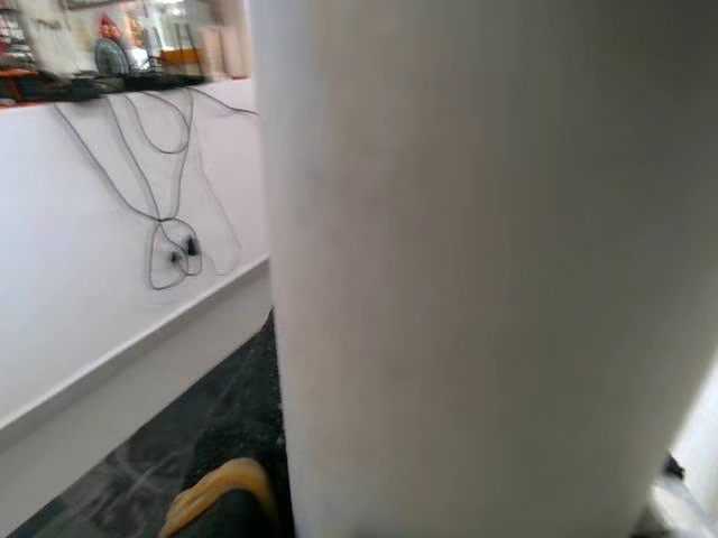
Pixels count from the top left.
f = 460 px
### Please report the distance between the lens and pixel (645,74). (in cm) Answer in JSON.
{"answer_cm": 4.0}

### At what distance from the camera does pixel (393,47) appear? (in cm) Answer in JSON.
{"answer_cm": 4.3}

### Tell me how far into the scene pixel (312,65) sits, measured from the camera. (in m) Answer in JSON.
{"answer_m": 0.048}

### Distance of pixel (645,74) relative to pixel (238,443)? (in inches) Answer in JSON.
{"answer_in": 2.7}

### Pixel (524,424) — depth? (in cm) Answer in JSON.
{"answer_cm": 5.4}

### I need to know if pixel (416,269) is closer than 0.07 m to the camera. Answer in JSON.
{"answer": true}

